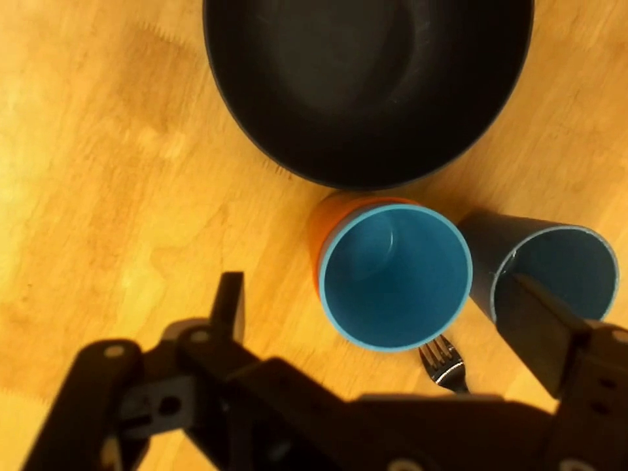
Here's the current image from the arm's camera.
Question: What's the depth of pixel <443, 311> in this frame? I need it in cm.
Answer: 25.8 centimetres

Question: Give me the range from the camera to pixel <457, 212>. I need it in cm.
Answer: 35.0 centimetres

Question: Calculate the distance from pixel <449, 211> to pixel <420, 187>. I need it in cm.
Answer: 2.9 centimetres

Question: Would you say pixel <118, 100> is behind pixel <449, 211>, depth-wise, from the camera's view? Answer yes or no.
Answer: No

